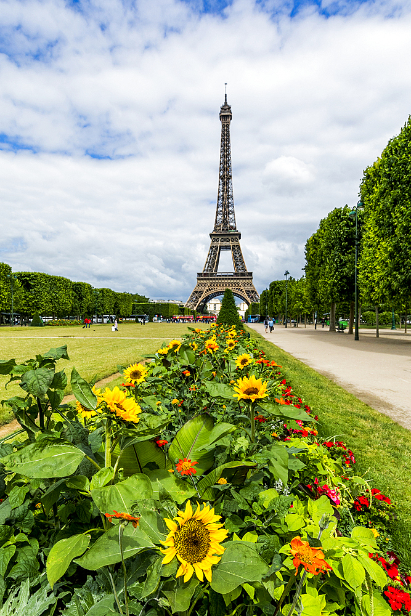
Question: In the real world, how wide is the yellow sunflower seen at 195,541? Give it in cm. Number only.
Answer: 13.4

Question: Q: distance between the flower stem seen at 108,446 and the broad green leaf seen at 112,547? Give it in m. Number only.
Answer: 0.265

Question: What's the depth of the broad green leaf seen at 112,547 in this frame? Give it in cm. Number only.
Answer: 88.9

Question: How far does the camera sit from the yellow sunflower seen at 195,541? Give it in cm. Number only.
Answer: 85.4

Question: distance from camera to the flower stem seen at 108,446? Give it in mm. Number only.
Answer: 1097

